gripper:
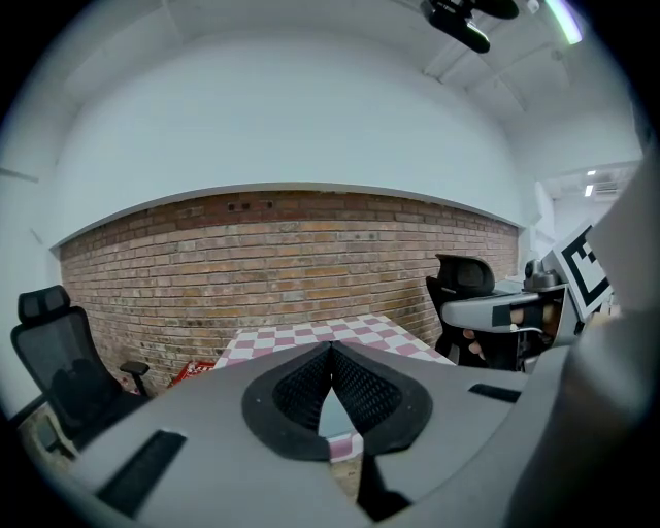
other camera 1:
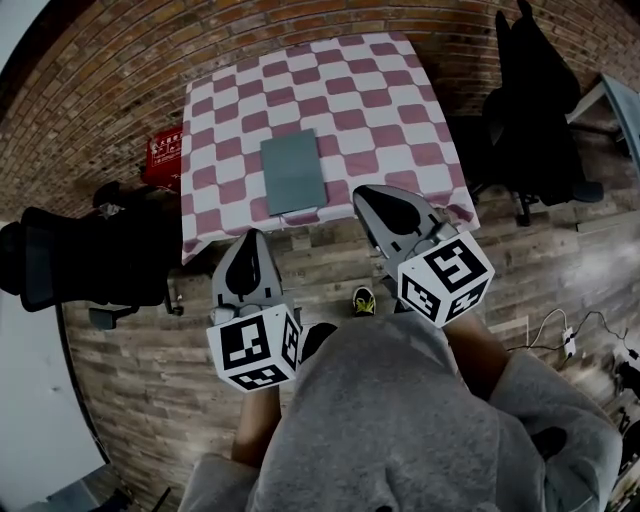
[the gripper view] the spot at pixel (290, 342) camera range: 614mm
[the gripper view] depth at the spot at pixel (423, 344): 526mm
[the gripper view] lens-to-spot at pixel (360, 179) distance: 658mm
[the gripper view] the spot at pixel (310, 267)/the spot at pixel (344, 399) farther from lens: the spot at pixel (310, 267)
